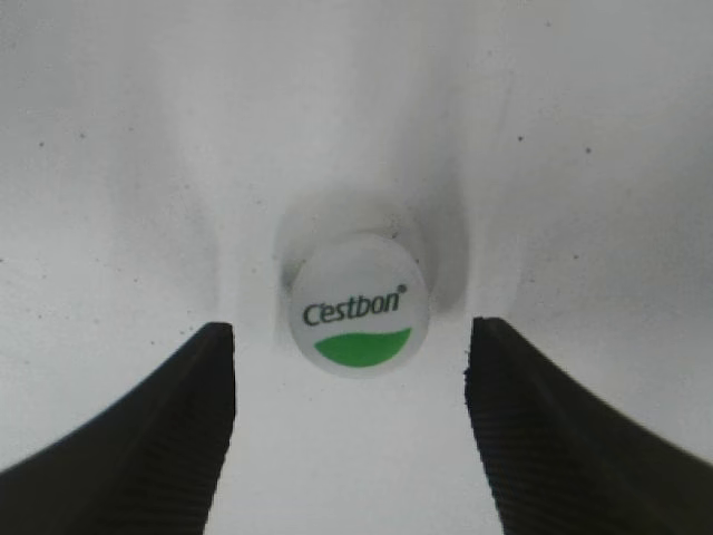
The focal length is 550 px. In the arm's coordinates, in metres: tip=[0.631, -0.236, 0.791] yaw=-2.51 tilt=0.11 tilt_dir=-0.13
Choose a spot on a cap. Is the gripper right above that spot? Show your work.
Cap: pixel (358, 304)
Going straight down, the gripper lands at: (353, 361)
Gap right in the picture ≈ 0.001 m
Gap up in the picture ≈ 0.015 m
Picture right, in the arm's axes = (cos(yaw), sin(yaw)) = (cos(-2.51), sin(-2.51)) = (-0.807, -0.590)
Picture up, in the arm's axes = (-sin(yaw), cos(yaw)) = (0.590, -0.807)
Move = gap right · picture right + gap up · picture up = 0.001 · (-0.807, -0.590) + 0.015 · (0.590, -0.807) = (0.008, -0.013) m
New position = tip + move = (0.631, -0.236) + (0.008, -0.013) = (0.639, -0.249) m
Distance to move = √(0.008² + (-0.013)²) = 0.015 m
Lined up (within 0.02 m)? 0.015 < 0.02, so yes
